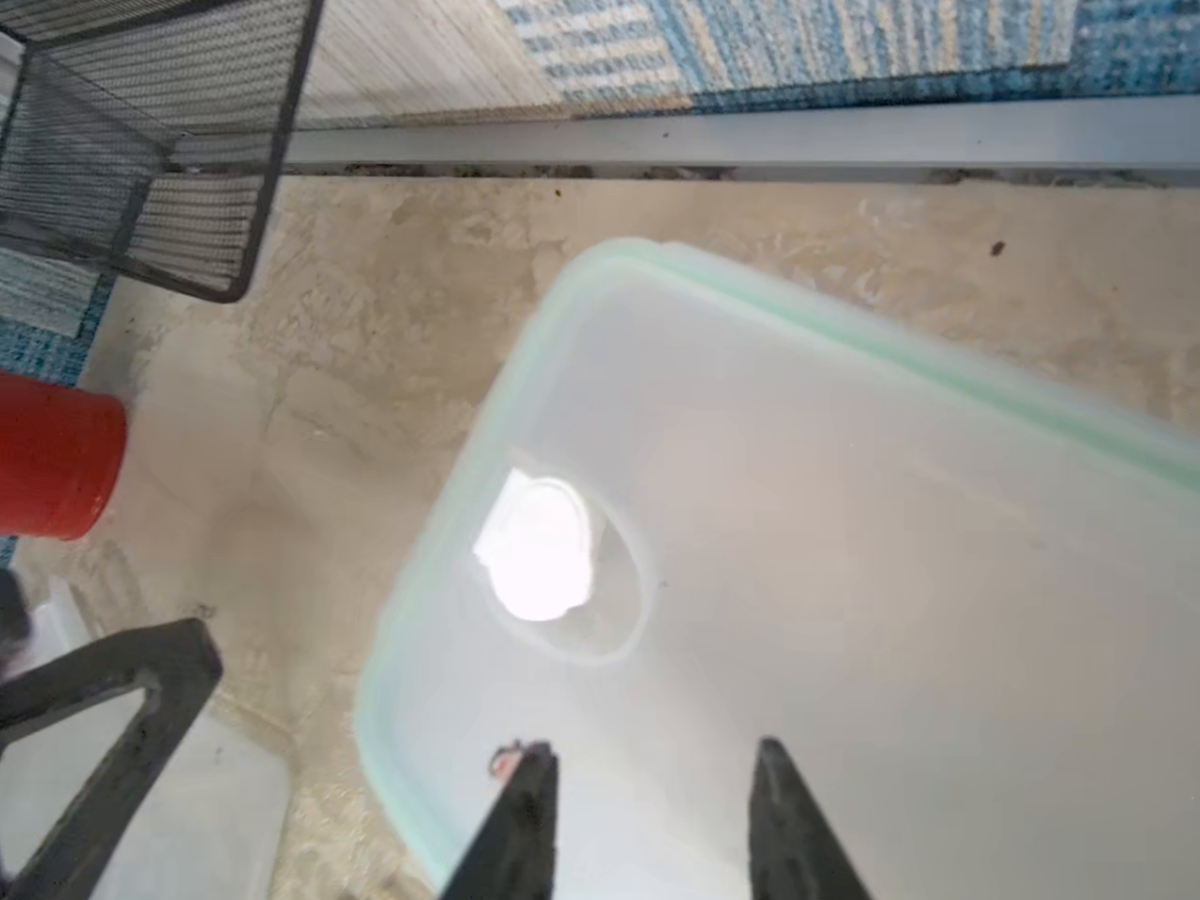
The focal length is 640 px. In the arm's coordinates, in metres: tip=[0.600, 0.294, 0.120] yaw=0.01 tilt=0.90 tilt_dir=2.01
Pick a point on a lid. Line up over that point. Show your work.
Lid: pixel (1168, 709)
Where the gripper would land: (816, 734)
Error right in the image ≈ 0.080 m
Error up in the image ≈ 0.008 m
Image right, in the arm's axes = (cos(yaw), sin(yaw)) = (cos(0.01), sin(0.01)) = (1.000, 0.010)
Image up, in the arm's axes = (-sin(yaw), cos(yaw)) = (-0.010, 1.000)
Move = error right × image right + error up × image up = 0.080 × (1.000, 0.010) + 0.008 × (-0.010, 1.000) = (0.080, 0.009) m
Target = tip + move = (0.600, 0.294) + (0.080, 0.009) = (0.680, 0.303) m
Distance to move = √(0.080² + 0.009²) = 0.081 m
Already lined up (within 0.02 m)? 0.081 ≥ 0.02, so no
